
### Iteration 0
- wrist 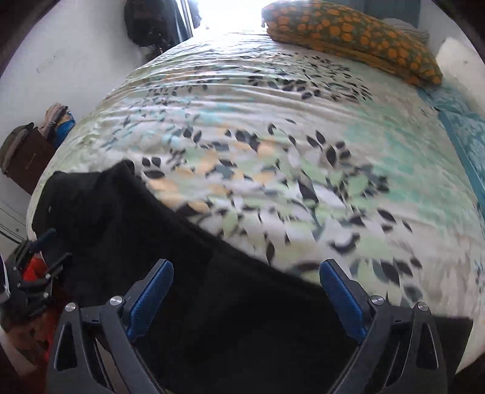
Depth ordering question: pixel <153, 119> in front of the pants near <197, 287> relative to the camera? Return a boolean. false

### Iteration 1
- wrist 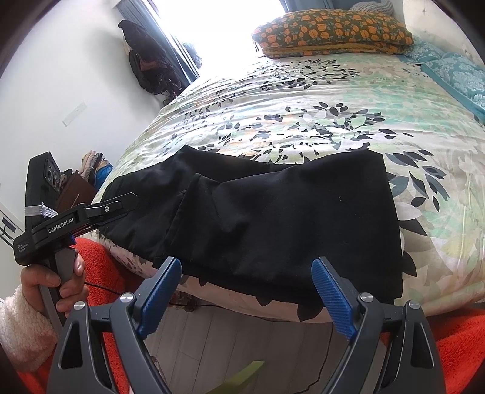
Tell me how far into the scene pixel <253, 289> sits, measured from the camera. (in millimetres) about 183 millimeters
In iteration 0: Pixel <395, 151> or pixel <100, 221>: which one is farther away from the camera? pixel <395, 151>

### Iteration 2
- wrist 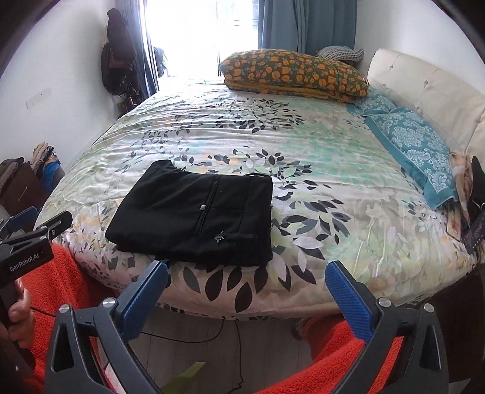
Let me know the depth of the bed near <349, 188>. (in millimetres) about 453 millimeters
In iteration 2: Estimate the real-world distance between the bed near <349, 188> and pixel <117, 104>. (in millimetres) about 3087 millimeters
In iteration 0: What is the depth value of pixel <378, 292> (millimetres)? about 171 millimeters
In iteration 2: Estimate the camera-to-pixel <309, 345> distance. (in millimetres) about 550 millimeters
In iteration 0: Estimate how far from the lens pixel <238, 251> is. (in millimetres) about 196 millimeters
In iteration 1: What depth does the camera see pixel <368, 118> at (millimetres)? about 300 millimeters
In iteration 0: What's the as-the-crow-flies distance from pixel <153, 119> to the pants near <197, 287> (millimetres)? about 376 millimeters
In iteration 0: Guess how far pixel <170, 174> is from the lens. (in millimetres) about 268 millimeters
